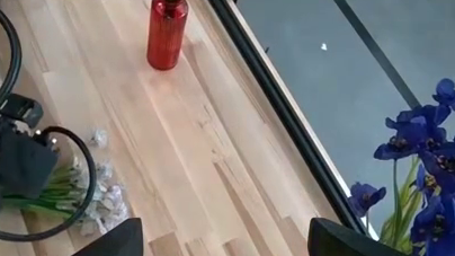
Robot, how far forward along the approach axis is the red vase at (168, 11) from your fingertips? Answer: about 43.9 centimetres
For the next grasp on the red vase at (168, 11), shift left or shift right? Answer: left
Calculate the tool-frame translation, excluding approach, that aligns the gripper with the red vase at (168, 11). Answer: left 5.4 centimetres, then up 8.4 centimetres
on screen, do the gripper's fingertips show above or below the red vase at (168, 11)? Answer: below
